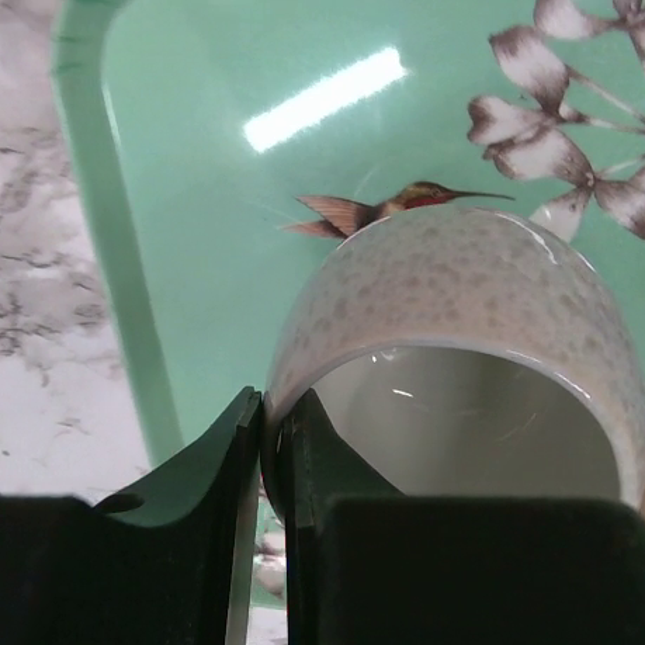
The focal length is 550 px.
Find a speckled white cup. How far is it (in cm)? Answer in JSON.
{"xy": [461, 344], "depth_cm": 9.9}
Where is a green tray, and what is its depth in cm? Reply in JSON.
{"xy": [218, 104], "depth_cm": 20.0}
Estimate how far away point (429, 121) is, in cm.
18.8
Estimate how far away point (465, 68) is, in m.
0.178
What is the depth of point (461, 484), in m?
0.163
